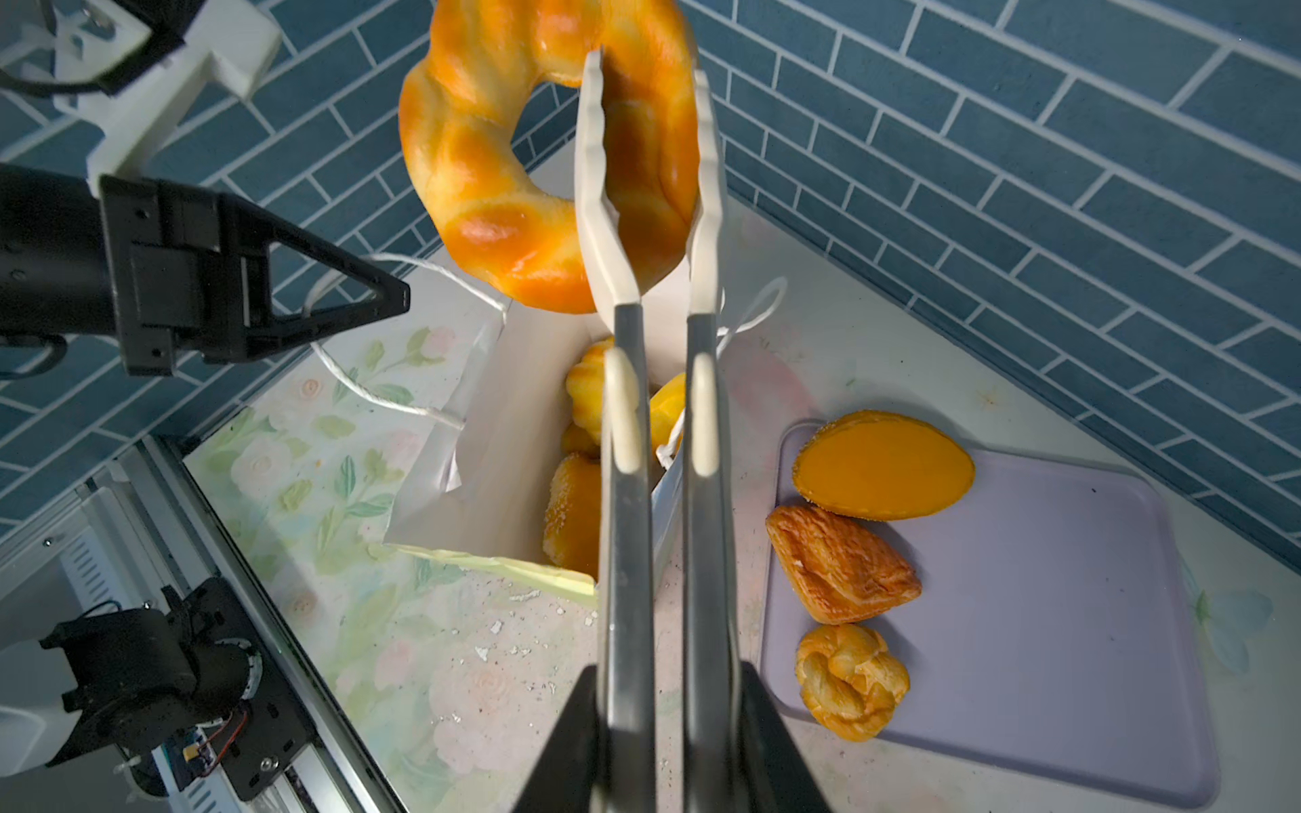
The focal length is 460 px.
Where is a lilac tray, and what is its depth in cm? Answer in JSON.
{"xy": [1056, 598], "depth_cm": 44.1}
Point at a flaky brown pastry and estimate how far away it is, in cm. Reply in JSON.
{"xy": [841, 563], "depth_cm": 41.0}
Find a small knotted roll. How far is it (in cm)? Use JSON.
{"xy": [852, 679], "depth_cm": 39.1}
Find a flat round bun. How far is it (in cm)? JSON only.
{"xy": [883, 465], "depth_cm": 43.5}
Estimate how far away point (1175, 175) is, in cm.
32.4
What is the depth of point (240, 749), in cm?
42.5
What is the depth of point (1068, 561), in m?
0.45
